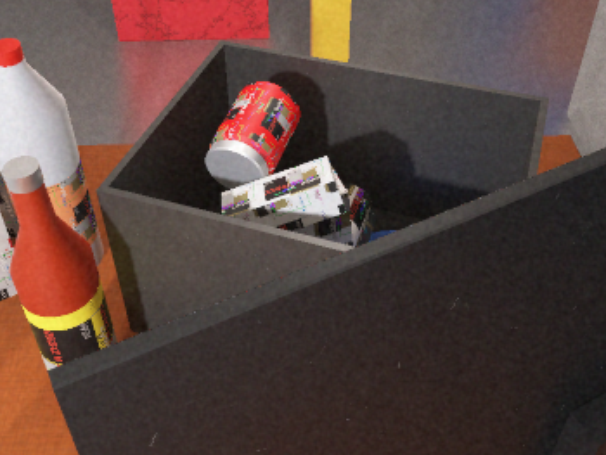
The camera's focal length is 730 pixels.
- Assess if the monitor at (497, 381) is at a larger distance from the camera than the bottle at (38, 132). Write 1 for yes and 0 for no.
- 0
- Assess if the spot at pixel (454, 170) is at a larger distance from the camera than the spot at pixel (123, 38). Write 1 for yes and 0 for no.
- 0
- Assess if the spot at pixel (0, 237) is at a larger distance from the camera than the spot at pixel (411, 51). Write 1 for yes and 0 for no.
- 0
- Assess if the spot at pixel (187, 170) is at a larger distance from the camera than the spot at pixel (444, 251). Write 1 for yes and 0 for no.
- 1
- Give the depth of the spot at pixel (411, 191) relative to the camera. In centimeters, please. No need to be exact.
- About 96cm
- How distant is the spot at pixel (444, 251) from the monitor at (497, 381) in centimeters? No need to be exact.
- About 13cm
